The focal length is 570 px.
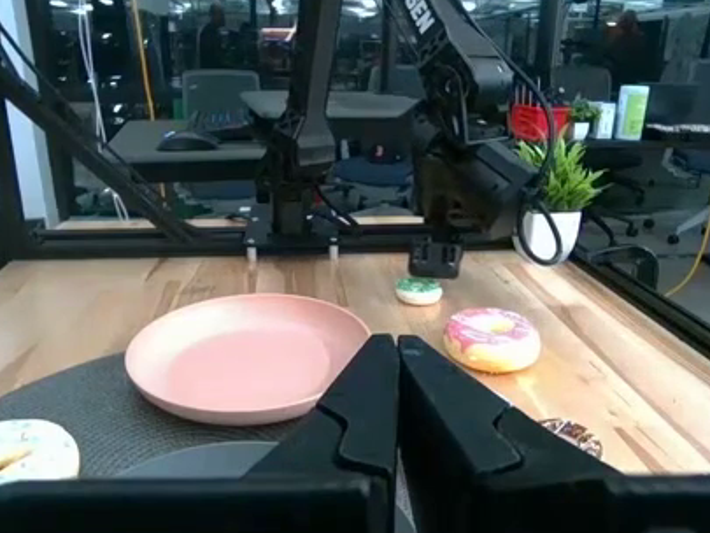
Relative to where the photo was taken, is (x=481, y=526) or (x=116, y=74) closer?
(x=481, y=526)

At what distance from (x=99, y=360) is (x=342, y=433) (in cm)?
47.3

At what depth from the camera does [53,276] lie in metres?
0.677

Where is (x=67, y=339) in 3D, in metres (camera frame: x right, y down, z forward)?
(-0.268, 0.068, 0.523)

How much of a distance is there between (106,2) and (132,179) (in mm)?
3252

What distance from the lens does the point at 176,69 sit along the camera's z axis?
3521 millimetres

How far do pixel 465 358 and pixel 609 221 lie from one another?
3.264 m

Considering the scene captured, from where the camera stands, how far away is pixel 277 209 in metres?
0.755

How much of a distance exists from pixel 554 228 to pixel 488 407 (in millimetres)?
682

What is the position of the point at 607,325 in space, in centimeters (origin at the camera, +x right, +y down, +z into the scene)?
(25.4, 5.9, 57.8)

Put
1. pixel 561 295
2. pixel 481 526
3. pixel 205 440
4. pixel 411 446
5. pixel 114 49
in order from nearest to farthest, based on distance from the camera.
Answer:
1. pixel 481 526
2. pixel 411 446
3. pixel 205 440
4. pixel 561 295
5. pixel 114 49

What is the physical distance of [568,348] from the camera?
53.2 cm

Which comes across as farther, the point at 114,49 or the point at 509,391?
the point at 114,49

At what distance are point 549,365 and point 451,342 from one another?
87 mm

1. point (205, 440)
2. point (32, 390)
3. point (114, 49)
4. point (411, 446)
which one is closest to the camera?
point (411, 446)

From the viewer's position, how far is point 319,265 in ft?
2.394

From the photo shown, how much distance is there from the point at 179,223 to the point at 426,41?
0.404 metres

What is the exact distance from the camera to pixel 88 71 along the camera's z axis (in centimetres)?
338.2

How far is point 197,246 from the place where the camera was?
75.4 centimetres

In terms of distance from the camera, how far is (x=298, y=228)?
30.21 inches

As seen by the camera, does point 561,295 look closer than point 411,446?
No

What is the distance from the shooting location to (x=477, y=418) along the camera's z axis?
0.233 feet

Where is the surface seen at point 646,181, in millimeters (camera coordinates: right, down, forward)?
(1711, -501, 3367)
